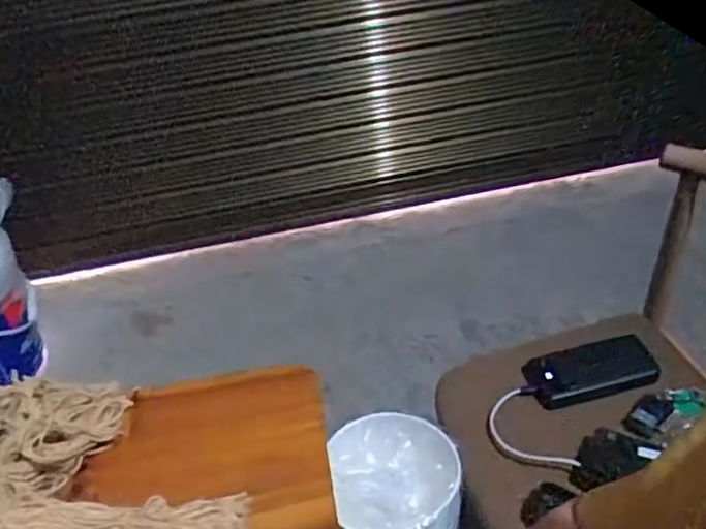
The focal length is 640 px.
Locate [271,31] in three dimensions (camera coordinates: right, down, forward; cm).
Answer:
(-4.6, -13.2, 36.5)

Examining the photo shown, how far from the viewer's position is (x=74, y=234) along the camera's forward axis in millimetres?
1627

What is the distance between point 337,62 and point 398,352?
1.215 metres

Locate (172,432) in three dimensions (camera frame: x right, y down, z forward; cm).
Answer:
(-13.9, 12.9, 49.5)

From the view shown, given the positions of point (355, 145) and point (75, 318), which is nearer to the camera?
point (355, 145)

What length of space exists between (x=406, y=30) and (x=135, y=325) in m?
1.430

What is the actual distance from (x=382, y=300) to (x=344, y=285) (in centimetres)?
10.4

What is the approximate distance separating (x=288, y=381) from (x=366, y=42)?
0.266 meters

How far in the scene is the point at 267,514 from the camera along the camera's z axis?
1.416ft

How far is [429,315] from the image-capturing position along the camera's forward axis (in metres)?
1.600

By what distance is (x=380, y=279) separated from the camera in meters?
1.652

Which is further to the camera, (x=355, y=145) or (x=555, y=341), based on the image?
(x=555, y=341)

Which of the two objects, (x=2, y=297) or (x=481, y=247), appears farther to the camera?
(x=481, y=247)

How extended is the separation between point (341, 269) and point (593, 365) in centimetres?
90.1

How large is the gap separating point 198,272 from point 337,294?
380mm

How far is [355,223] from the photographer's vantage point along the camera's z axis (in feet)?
5.737

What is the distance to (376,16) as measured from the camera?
0.370 meters

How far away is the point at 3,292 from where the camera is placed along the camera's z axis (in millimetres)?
1334

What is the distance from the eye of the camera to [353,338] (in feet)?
5.493

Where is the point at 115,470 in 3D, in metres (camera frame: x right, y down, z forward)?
(-0.176, 0.153, 0.478)

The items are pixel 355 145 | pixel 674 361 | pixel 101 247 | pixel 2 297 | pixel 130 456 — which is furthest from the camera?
pixel 101 247

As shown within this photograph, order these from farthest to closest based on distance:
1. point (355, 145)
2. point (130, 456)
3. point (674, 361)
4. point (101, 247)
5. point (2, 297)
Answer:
point (101, 247)
point (2, 297)
point (674, 361)
point (355, 145)
point (130, 456)

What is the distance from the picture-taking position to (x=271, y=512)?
432 mm
